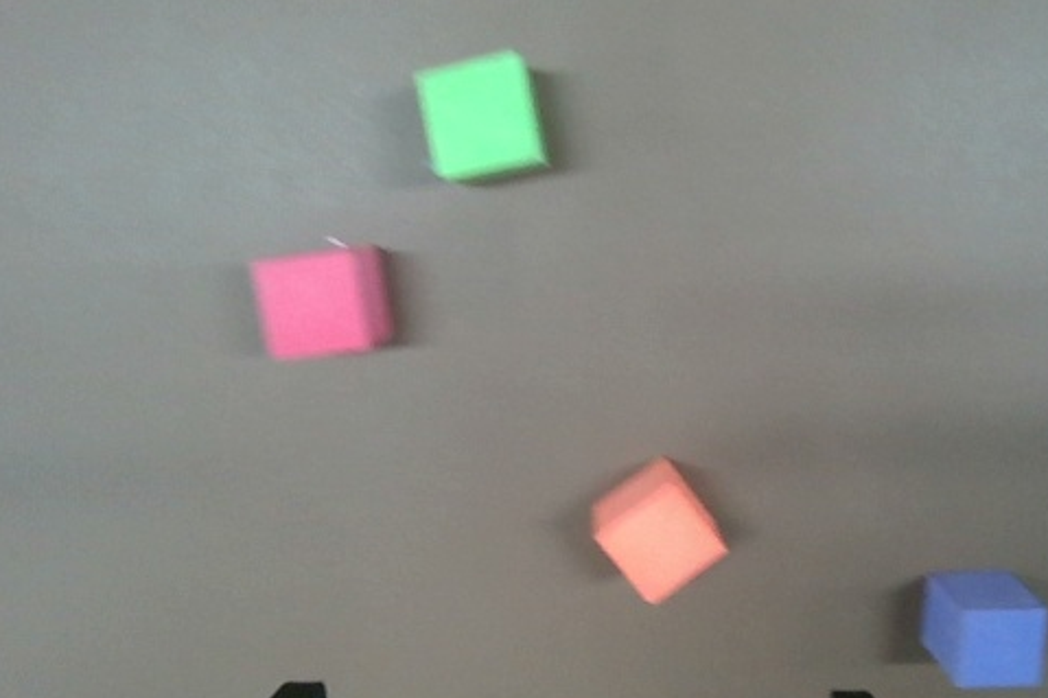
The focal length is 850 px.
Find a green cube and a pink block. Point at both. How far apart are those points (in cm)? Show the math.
Green cube: pixel (478, 101), depth ≈ 48.5 cm
Pink block: pixel (322, 303), depth ≈ 50.7 cm
Difference across the image ≈ 14.9 cm
Depth difference = 50.7 - 48.5 = 2.2 cm
Distance = sqrt(difference across the image^2 + depth difference^2) = sqrt(14.9^2 + 2.2^2) = 15.1 cm
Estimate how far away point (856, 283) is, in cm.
57.9
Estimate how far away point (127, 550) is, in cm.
59.9
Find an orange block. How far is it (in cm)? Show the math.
Pixel: (657, 532)
Edge pixels: (621, 483), (691, 579)
Size in the image = sqrt((691 - 621)^2 + (579 - 483)^2) = 119 px
Real size ≈ 8.3 cm
Depth = focal length * real size / size in the image = 850 * 8.3 / 119 = 59.3 cm
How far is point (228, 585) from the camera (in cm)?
60.9
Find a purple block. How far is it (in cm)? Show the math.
Pixel: (983, 622)
Edge pixels: (922, 630), (1046, 630)
Size in the image = 1046 - 922 = 124 px
Real size ≈ 8.6 cm
Depth = focal length * real size / size in the image = 850 * 8.6 / 124 = 59.0 cm
